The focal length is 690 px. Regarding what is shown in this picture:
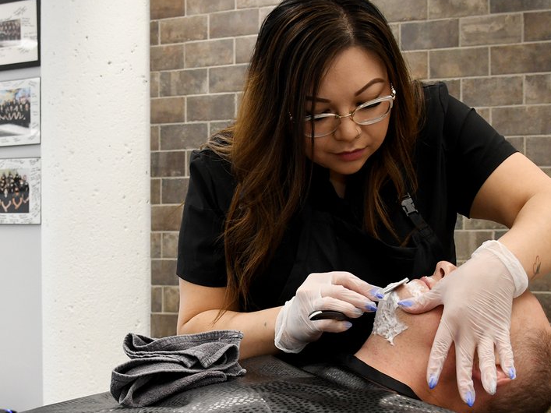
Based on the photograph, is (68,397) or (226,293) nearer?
(226,293)

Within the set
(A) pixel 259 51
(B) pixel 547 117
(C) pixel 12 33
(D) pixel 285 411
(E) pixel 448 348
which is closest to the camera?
(D) pixel 285 411

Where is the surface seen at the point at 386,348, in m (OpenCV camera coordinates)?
(0.19, 0.24, 1.22)

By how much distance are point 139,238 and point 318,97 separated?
1549 mm

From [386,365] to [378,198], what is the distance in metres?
0.42

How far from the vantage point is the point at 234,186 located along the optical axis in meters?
1.52

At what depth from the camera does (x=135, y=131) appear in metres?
2.71

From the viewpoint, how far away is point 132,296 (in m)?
2.71

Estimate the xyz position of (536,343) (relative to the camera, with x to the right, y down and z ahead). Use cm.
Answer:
(43, 22, 119)

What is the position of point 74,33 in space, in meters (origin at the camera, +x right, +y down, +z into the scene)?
(-0.79, -0.68, 2.66)

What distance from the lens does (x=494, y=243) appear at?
51.0 inches

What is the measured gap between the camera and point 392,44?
141 cm

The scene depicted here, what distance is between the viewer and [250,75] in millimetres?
1461

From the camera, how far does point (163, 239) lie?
279 centimetres

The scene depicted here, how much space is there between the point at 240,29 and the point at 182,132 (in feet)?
1.54

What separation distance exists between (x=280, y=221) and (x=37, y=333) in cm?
226

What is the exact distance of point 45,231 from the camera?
106 inches

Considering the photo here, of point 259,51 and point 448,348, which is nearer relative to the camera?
point 448,348

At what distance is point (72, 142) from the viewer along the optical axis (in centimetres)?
266

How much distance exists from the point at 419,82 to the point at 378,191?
258mm

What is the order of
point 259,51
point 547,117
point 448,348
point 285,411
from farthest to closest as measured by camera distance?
1. point 547,117
2. point 259,51
3. point 448,348
4. point 285,411

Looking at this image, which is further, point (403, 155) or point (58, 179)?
point (58, 179)

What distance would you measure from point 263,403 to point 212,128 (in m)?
1.94
